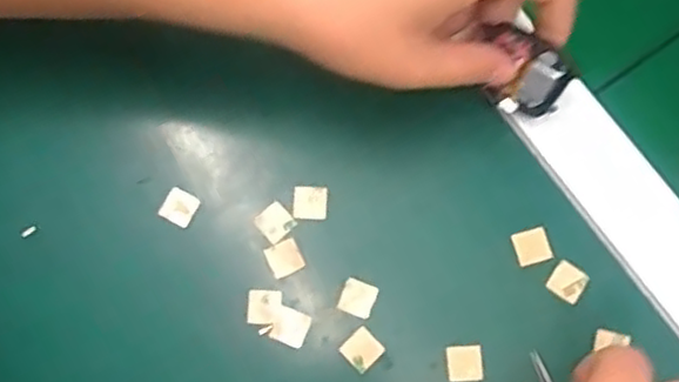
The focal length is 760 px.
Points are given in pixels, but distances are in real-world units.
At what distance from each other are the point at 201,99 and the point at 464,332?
6.56 inches

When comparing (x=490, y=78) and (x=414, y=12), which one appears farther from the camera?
(x=490, y=78)

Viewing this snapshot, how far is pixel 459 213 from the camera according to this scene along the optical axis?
0.361 meters

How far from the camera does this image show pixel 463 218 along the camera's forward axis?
1.183 feet

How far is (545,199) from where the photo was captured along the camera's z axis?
1.185ft

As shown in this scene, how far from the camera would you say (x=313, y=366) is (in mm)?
346

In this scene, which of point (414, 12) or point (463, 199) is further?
point (463, 199)

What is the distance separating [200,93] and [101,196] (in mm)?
68

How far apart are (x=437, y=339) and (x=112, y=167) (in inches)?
6.84

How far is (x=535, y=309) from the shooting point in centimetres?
35.2

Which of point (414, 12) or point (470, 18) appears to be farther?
point (470, 18)

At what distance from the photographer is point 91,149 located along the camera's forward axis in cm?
36.6

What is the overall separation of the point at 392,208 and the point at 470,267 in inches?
1.78

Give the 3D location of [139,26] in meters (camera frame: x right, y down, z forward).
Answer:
(-0.096, -0.079, 0.367)

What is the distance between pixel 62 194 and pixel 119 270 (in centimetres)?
4.6

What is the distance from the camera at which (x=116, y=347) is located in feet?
1.154

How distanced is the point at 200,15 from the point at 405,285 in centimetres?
15.2

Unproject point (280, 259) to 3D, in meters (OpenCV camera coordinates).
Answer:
(-0.028, 0.032, 0.358)

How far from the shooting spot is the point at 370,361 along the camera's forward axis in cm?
34.6

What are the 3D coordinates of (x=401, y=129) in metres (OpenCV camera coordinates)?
(0.030, -0.029, 0.368)

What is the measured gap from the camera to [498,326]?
1.148 ft
